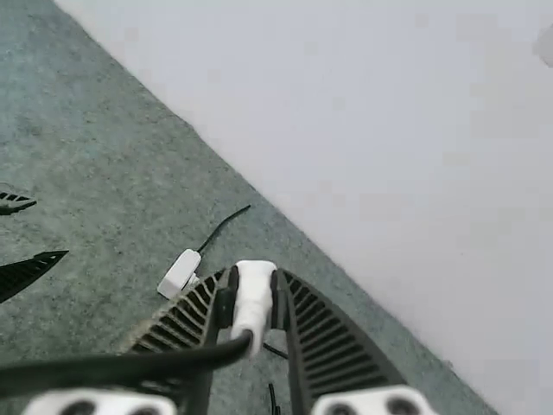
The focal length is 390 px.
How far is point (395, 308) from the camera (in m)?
0.538
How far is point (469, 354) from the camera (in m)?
0.511
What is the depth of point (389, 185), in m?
0.469
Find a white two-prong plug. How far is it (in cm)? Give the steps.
Pixel: (253, 298)
Endpoints: (234, 307), (271, 309)
Apparent size = sqrt((271 - 234)**2 + (309 - 307)**2) = 37 px
Real size ~ 1.1 cm
Distance = focal length * real size / apparent size = 390 * 1.1 / 37 = 11.6 cm
